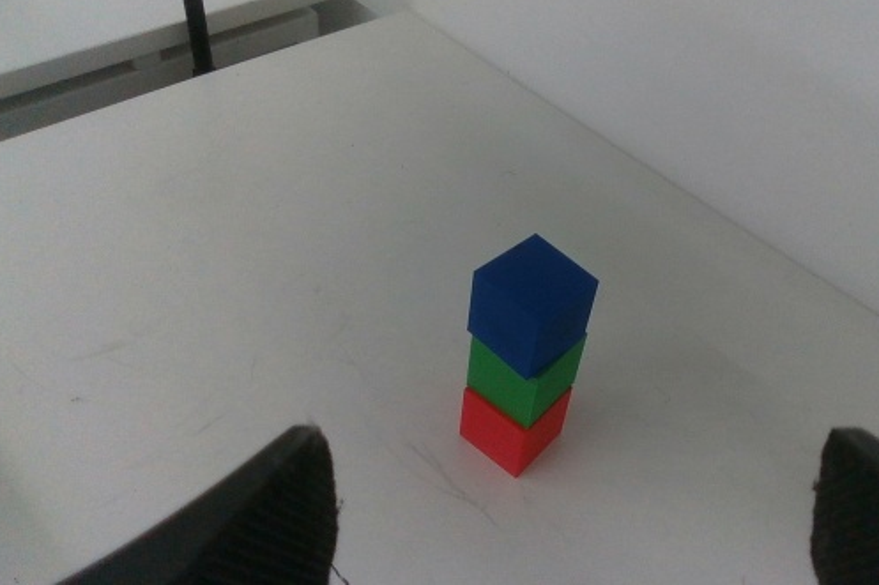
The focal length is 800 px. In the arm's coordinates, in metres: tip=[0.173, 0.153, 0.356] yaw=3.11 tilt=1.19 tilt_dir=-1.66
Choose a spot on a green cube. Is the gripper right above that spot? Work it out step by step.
Green cube: pixel (520, 396)
Where the gripper would land: below the image
Error right in the image ≈ 0.023 m
Error up in the image ≈ 0.232 m
Image right, in the arm's axes = (cos(yaw), sin(yaw)) = (cos(3.11), sin(3.11)) = (-1.000, 0.032)
Image up, in the arm's axes = (-sin(yaw), cos(yaw)) = (-0.032, -1.000)
Move = error right × image right + error up × image up = 0.023 × (-1.000, 0.032) + 0.232 × (-0.032, -1.000) = (-0.030, -0.231) m
New position = tip + move = (0.173, 0.153) + (-0.030, -0.231) = (0.143, -0.078) m
Length of the move = √((-0.030)² + (-0.231)²) = 0.233 m
Lined up (within 0.02 m)? 0.233 ≥ 0.02, so no
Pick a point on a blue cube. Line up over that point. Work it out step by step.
Blue cube: pixel (531, 290)
Where the gripper would land: below the image
Error right in the image ≈ 0.017 m
Error up in the image ≈ 0.240 m
Image right, in the arm's axes = (cos(yaw), sin(yaw)) = (cos(3.11), sin(3.11)) = (-1.000, 0.032)
Image up, in the arm's axes = (-sin(yaw), cos(yaw)) = (-0.032, -1.000)
Move = error right × image right + error up × image up = 0.017 × (-1.000, 0.032) + 0.240 × (-0.032, -1.000) = (-0.025, -0.239) m
New position = tip + move = (0.173, 0.153) + (-0.025, -0.239) = (0.148, -0.086) m
Length of the move = √((-0.025)² + (-0.239)²) = 0.240 m
Lined up to begin with (within 0.02 m)? 0.240 ≥ 0.02, so no
